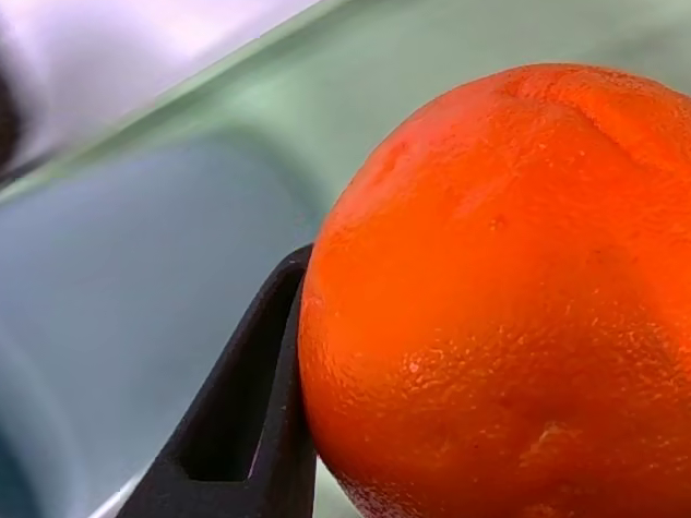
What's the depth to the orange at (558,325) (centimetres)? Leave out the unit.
7.6
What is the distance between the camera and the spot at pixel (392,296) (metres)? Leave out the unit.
0.085
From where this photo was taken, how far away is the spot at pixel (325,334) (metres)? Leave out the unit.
0.092
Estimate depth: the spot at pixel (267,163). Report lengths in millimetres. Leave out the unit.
205
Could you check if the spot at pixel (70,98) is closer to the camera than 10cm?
No.
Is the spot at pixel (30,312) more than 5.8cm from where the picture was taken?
Yes.
